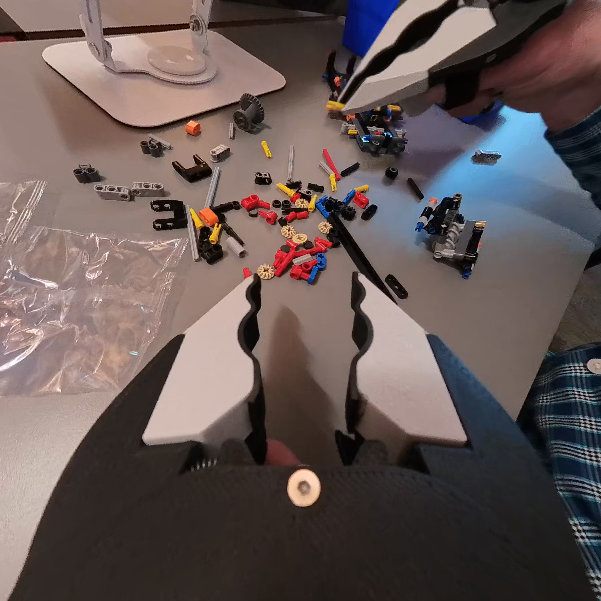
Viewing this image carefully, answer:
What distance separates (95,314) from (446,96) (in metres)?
0.29

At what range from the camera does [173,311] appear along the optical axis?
17.5 cm

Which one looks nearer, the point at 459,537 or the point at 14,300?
the point at 459,537

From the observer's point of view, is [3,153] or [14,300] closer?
[14,300]

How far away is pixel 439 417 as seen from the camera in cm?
6.4

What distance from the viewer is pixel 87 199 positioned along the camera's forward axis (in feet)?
0.68

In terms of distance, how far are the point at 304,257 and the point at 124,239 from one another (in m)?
0.13

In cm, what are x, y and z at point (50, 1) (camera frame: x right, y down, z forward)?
(-31.7, -37.9, 34.8)

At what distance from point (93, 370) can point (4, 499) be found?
0.06 meters

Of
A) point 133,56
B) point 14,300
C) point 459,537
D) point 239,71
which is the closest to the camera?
point 459,537

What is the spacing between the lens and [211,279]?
192mm

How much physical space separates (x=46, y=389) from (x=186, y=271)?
0.325 feet

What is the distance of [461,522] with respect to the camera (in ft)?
0.14

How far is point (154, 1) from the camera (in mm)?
410

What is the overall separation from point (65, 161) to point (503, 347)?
384 millimetres

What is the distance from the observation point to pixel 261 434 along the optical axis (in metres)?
0.15

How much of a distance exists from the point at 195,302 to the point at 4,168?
18.5 cm

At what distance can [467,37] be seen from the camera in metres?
0.17

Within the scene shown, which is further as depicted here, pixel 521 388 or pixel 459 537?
pixel 521 388

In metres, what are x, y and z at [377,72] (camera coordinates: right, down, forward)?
(0.060, -0.176, 0.207)

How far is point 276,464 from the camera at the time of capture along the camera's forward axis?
14.2 cm

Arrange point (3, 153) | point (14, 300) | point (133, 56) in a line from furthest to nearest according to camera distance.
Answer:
point (133, 56)
point (3, 153)
point (14, 300)

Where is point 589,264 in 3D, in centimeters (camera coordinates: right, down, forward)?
(73.7, -9.1, 66.1)
